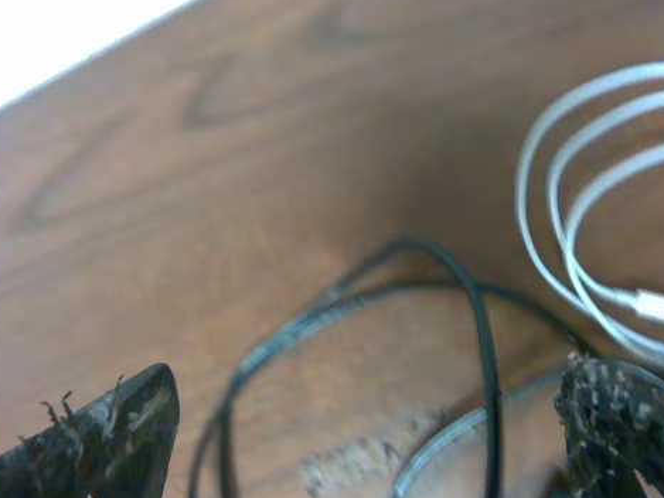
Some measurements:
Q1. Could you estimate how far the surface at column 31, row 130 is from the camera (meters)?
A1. ~0.336 meters.

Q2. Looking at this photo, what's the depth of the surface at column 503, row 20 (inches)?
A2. ~9.3 inches.

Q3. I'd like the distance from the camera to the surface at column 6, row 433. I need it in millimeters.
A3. ~275 millimeters.

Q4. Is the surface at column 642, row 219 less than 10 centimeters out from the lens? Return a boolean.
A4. False

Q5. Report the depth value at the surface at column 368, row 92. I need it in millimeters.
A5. ~253 millimeters.

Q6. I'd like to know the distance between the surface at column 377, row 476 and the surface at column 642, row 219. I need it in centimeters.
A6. ~16.1 centimeters.

